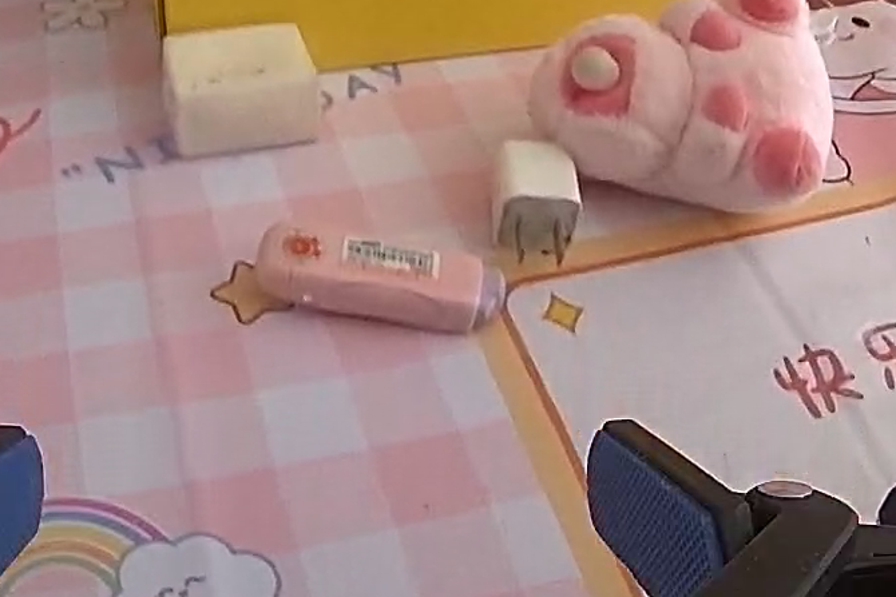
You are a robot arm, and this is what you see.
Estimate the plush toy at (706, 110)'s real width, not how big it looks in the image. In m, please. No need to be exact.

0.06 metres

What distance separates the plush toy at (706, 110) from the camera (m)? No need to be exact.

0.30 metres

